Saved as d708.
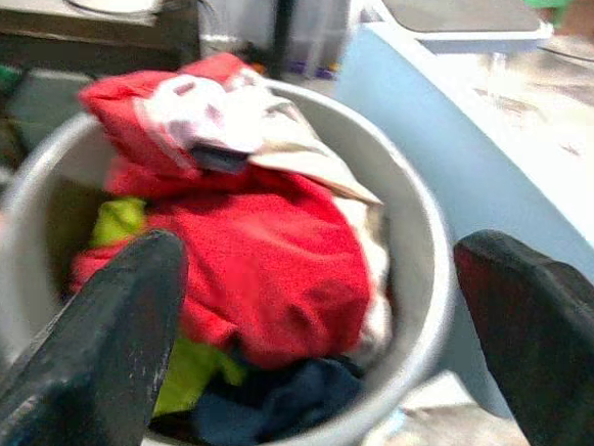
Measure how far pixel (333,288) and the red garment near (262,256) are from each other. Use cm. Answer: 5.5 cm.
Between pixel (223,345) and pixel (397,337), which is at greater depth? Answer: Pixel (397,337).
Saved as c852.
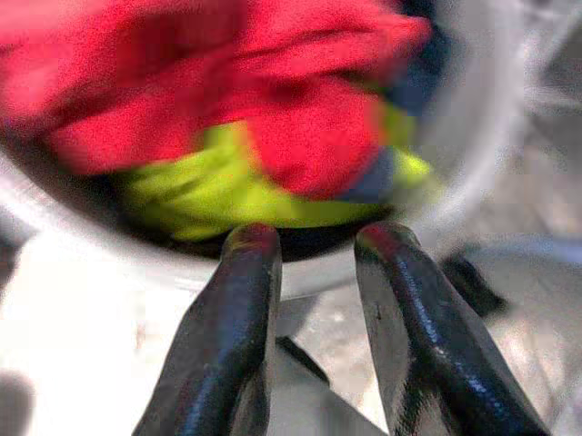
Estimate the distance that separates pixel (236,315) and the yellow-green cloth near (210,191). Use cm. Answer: 13.6 cm.
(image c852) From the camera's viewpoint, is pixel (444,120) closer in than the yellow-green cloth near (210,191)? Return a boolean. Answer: False
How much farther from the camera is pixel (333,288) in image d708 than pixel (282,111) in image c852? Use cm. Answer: 12.2 cm.
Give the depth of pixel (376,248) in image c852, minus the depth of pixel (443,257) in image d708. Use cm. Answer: -24.5 cm.
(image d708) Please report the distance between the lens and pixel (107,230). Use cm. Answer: 34.5 cm.
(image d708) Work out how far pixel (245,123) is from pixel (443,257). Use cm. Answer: 18.7 cm.
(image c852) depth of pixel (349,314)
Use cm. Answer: 77.0 cm.
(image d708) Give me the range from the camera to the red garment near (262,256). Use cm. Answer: 28.7 cm.
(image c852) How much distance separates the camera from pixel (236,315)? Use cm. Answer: 6.1 cm.
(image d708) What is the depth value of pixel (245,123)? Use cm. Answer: 31.1 cm.
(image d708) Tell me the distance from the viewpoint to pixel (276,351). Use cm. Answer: 29.2 cm.
